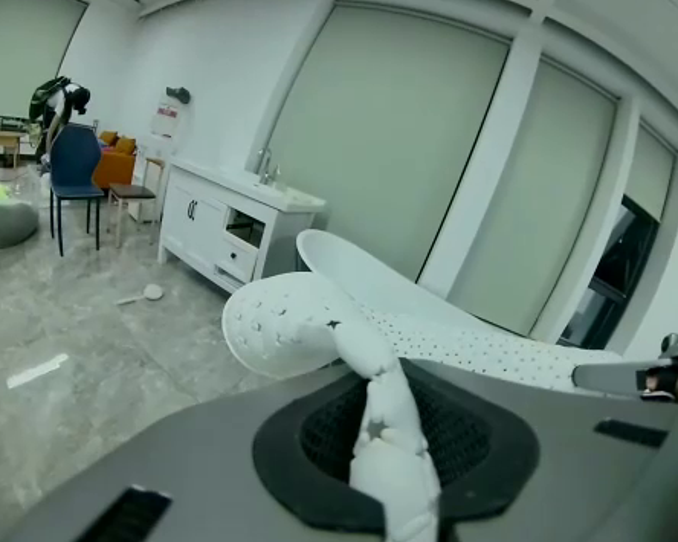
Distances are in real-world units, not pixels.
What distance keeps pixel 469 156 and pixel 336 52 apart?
1.337 meters

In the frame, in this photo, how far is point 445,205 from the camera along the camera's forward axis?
1394 mm

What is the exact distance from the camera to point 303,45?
139.1cm

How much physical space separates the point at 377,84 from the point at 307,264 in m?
1.430

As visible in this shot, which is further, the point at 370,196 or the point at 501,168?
the point at 370,196

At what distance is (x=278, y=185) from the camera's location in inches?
64.42

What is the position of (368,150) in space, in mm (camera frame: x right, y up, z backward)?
(185, 849, -1484)

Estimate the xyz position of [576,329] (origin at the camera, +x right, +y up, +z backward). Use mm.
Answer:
(2060, -581, -1362)

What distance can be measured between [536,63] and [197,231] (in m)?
2.551

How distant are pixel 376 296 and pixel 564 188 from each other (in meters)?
1.538

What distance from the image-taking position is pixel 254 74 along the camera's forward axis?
152.3cm

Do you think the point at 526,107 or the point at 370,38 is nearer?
the point at 526,107

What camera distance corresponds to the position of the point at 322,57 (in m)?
1.431

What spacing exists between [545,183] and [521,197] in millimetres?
221

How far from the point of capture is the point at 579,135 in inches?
35.94

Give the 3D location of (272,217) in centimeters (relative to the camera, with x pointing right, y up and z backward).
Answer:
(-34.6, 26.9, -117.4)

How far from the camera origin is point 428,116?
4.227 feet

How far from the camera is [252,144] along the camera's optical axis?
1.650 metres

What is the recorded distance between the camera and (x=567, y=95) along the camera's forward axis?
34.07 inches

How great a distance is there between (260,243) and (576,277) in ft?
6.702

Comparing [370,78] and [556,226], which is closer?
[556,226]
